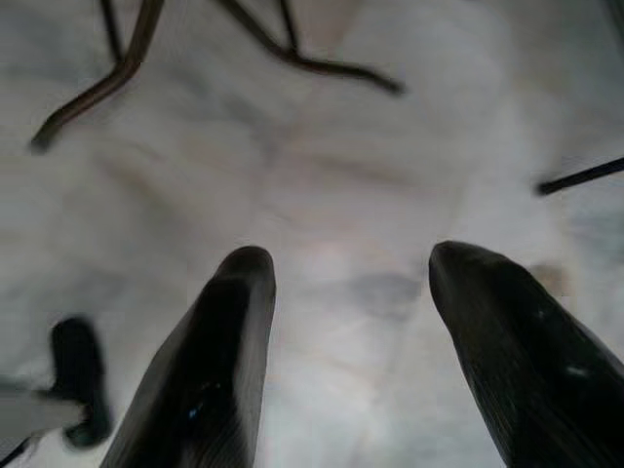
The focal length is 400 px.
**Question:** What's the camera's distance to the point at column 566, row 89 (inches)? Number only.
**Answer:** 32.0

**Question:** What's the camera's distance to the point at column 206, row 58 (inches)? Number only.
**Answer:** 28.1

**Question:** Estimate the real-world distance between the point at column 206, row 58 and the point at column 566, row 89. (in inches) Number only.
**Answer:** 28.9

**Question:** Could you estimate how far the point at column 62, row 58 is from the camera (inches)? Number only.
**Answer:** 27.3

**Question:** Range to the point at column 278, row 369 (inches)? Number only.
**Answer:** 24.7

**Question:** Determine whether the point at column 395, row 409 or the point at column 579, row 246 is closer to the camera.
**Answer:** point at column 395, row 409

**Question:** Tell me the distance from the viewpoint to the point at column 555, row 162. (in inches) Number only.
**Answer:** 31.6

